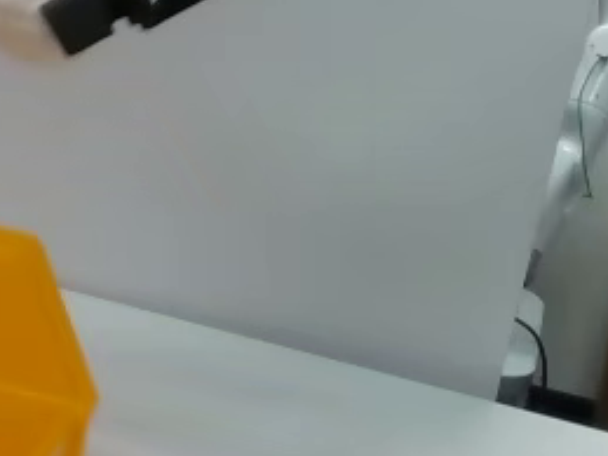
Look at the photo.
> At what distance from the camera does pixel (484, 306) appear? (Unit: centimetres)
84.2 cm
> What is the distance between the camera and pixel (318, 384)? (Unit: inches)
31.3 in
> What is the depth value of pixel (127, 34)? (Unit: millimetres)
831 mm
